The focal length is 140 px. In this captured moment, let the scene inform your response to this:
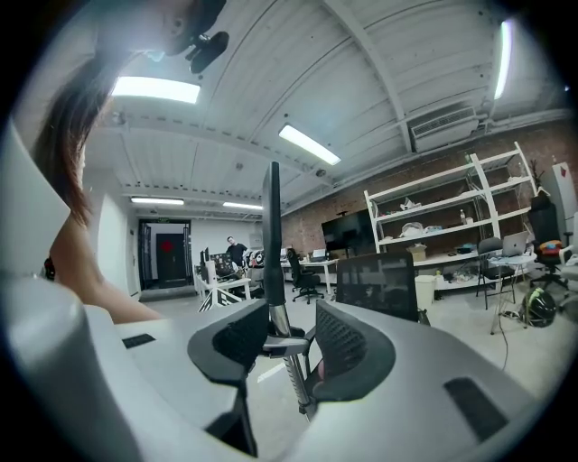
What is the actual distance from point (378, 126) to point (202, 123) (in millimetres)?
2912

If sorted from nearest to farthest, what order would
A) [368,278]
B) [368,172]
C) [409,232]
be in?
[368,278]
[409,232]
[368,172]

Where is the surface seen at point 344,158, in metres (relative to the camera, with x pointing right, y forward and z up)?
(1.186, 2.816, 1.739)

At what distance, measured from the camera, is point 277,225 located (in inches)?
10.41

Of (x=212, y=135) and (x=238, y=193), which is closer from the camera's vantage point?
(x=212, y=135)

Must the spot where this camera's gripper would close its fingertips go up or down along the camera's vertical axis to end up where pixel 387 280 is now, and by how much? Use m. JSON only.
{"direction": "down", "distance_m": 0.226}

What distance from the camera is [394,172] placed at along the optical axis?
8.418 ft

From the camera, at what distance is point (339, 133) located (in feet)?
6.84

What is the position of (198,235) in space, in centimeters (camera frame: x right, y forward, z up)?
(-361.2, 459.7, -9.4)

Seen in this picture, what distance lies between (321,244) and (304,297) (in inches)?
64.03

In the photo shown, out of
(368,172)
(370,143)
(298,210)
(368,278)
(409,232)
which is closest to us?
(368,278)

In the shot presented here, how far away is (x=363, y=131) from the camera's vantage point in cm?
200.6

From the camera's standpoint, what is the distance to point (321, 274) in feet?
13.05

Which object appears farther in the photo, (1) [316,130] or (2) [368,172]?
(2) [368,172]

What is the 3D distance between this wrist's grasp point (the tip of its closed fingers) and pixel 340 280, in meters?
0.89

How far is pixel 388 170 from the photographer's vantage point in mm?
2658

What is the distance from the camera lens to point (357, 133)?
80.97 inches

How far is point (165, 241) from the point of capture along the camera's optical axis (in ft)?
14.31

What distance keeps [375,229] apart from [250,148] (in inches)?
103.58

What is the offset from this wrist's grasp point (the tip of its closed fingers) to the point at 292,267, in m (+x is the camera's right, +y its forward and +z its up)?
(-0.015, 3.016, -0.741)

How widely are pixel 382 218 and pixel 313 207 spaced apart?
2394mm

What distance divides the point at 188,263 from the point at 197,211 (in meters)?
2.05

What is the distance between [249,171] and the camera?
2.95 metres

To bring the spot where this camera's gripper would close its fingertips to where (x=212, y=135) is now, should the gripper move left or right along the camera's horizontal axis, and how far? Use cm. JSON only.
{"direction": "left", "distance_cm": 119.3}

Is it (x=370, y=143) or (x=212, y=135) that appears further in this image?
(x=370, y=143)

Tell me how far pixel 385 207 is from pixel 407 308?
9.246 feet

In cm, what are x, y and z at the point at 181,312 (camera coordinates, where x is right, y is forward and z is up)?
(-247.3, 228.6, -176.5)
